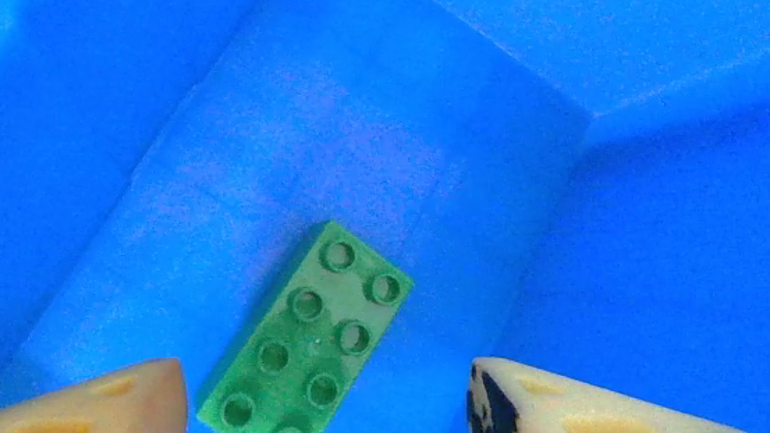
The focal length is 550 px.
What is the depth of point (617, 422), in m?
0.069
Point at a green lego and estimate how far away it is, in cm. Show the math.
Position in the image: (307, 350)
Edges: (256, 313), (356, 380)
Apparent span = sqrt((356 - 256)^2 + (380 - 313)^2) = 120 px
Physical span: about 3.3 cm
Distance from the camera = focal length * physical span / apparent span = 550 * 3.3 / 120 = 15.1 cm
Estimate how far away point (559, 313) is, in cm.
16.3
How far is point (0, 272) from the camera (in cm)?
10.1
